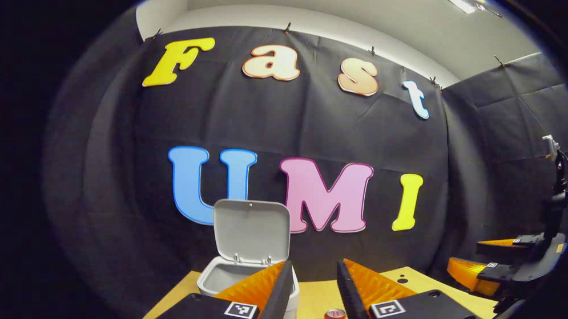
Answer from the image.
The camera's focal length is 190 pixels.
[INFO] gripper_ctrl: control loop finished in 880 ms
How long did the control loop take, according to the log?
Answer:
880 ms
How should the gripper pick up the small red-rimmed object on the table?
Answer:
Grip it gently by its sides
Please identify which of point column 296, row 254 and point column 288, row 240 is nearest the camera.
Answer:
Looking at point column 296, row 254 and point column 288, row 240, what sits nearer the lens is point column 288, row 240.
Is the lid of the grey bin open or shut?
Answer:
Open
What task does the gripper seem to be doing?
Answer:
Probably putting the small red-topped item in the bin
